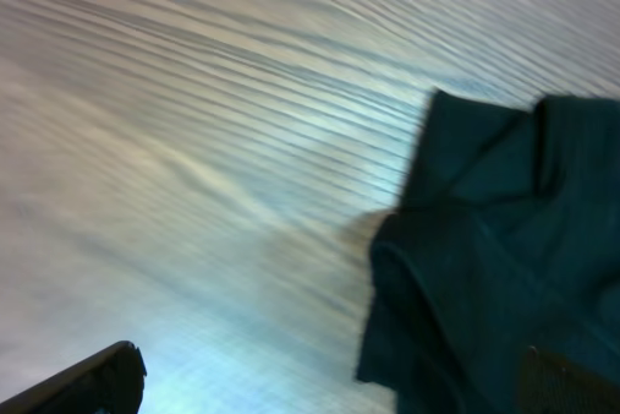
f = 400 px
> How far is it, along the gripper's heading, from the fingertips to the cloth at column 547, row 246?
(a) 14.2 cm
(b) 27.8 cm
a
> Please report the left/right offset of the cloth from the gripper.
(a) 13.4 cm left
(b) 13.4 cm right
b
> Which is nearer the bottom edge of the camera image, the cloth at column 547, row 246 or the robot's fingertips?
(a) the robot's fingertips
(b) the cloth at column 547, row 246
a
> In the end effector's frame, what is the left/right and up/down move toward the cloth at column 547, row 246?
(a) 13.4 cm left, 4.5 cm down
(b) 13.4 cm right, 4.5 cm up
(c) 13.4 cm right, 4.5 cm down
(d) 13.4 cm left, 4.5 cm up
c
